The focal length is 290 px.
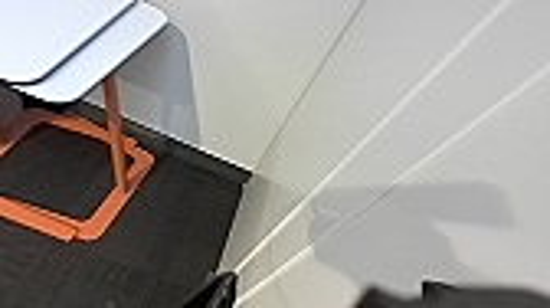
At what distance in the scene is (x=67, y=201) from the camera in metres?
0.985

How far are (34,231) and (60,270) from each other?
15.3 cm

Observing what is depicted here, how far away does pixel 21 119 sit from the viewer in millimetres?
1069

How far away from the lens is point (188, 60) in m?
0.985

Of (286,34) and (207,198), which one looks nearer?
(286,34)

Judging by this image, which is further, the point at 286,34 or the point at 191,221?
the point at 191,221

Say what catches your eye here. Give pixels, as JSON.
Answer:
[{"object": "white door panel", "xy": [394, 122]}]

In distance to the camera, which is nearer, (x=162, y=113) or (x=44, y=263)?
(x=44, y=263)

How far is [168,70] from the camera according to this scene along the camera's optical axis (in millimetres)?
1018

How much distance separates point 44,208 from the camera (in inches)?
37.20

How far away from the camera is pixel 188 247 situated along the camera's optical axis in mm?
1073

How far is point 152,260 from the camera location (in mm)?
998

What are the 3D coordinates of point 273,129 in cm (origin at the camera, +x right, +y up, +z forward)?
(0.9, 12.8, 114.3)

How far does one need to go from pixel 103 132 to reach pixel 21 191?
0.341 metres

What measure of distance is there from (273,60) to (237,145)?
405 millimetres

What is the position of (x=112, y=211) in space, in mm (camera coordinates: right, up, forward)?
(-554, -172, 1025)

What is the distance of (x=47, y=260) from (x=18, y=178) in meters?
0.302

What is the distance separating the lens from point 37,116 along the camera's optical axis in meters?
1.101
